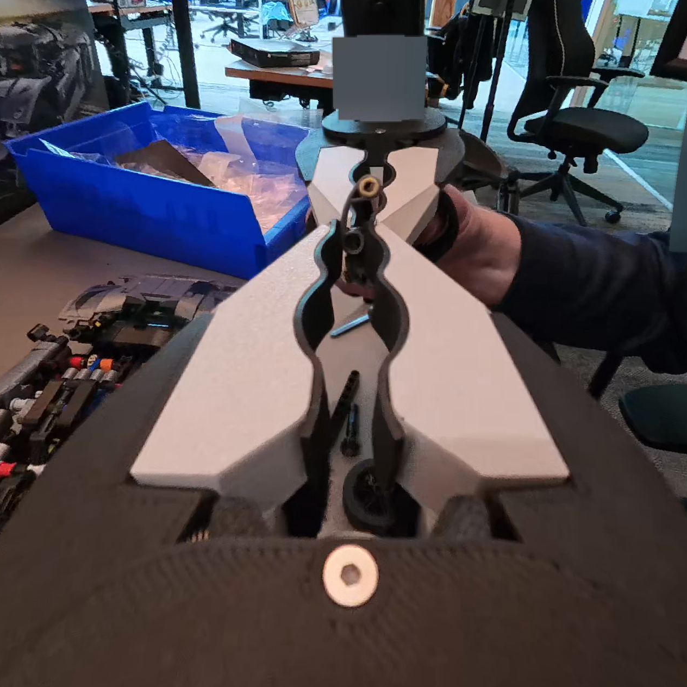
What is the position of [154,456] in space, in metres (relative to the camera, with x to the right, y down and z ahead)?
(-0.028, 0.016, 0.070)

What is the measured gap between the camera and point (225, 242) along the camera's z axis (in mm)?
418

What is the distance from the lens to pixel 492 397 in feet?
0.253

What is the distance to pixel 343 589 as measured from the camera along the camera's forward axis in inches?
2.25

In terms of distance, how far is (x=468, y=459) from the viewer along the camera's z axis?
69 mm

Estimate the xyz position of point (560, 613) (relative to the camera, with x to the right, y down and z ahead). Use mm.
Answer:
(23, 28, 51)

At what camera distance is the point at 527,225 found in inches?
13.15

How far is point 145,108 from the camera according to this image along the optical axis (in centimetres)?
56.2

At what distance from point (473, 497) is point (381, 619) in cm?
2.2

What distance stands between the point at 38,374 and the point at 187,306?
10.2 centimetres

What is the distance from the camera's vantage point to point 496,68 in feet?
4.841

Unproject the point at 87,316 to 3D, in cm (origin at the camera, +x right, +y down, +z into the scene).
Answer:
(-19.0, -2.4, 33.1)

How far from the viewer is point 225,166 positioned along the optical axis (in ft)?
1.721

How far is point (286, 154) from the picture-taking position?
1.737 feet
